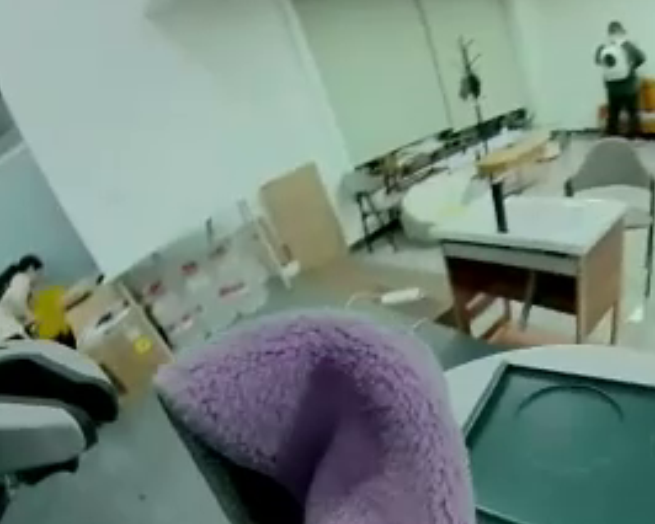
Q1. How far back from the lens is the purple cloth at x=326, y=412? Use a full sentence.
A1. The purple cloth at x=326, y=412 sits 7.9 cm from the camera.

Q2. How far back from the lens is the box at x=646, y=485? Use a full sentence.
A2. The box at x=646, y=485 sits 14.7 cm from the camera.

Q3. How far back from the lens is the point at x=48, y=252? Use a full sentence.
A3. The point at x=48, y=252 sits 273.7 cm from the camera.

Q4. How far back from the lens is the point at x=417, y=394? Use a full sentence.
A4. The point at x=417, y=394 sits 7.8 cm from the camera.

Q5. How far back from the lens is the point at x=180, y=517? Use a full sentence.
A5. The point at x=180, y=517 sits 121.4 cm from the camera.

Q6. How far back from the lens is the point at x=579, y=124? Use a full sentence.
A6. The point at x=579, y=124 sits 479.5 cm from the camera.

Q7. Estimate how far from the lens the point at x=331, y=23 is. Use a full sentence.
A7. The distance between the camera and the point at x=331, y=23 comes out to 362.1 cm.

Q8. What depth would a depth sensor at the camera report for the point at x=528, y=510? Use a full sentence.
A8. The point at x=528, y=510 appears at a camera distance of 17.3 cm.

